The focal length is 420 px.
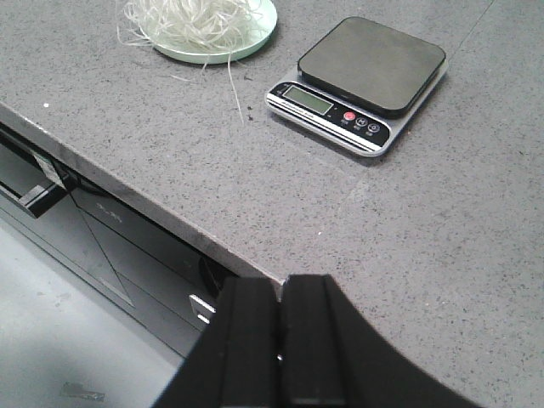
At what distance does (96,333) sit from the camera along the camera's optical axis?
3.775 feet

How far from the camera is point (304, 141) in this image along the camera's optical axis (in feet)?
1.487

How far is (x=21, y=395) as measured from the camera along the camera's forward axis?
1051 mm

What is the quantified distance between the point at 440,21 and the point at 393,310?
1.517ft

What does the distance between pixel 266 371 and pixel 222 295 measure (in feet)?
0.094

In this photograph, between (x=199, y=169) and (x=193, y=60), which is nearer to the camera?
(x=199, y=169)

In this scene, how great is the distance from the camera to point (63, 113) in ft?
1.532

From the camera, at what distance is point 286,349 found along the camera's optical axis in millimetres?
83

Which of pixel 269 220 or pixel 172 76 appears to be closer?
pixel 269 220

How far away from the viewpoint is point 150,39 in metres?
0.522

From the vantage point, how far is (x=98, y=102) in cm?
48.0

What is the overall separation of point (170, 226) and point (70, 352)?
0.920 m

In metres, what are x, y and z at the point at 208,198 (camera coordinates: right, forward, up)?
(-0.058, 0.402, -0.004)

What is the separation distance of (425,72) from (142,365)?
0.997 m

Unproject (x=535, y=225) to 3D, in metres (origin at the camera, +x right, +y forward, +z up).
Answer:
(0.249, 0.396, -0.030)

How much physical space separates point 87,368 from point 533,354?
1.078 m

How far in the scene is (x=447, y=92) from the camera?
1.683 ft

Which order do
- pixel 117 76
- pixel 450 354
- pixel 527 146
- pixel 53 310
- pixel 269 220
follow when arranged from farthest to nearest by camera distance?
pixel 53 310 → pixel 117 76 → pixel 527 146 → pixel 269 220 → pixel 450 354

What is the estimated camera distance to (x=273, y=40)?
0.567m

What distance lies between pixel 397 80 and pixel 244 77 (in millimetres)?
181

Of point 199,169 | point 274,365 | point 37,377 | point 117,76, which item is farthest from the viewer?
point 37,377

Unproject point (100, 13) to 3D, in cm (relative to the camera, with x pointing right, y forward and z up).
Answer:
(-23.7, 59.3, 25.4)

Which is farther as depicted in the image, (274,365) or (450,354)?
(450,354)
